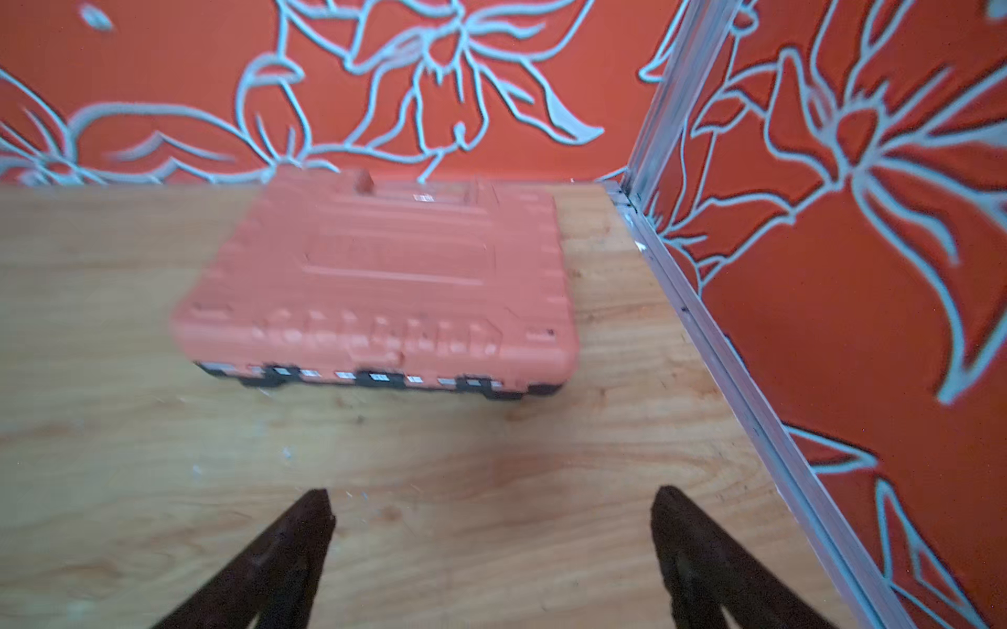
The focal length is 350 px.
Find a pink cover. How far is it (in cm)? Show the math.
Pixel: (410, 280)
Opposite edges: (206, 268), (567, 289)
Size in pixels = sqrt((567 - 206)**2 + (289 - 268)**2) = 362 px
Physical size ~ 26.0 cm
Depth = focal length * physical size / size in pixels = 350 * 26.0 / 362 = 25.1 cm
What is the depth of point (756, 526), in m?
0.233
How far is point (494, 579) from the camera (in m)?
0.200
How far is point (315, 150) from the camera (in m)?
0.420
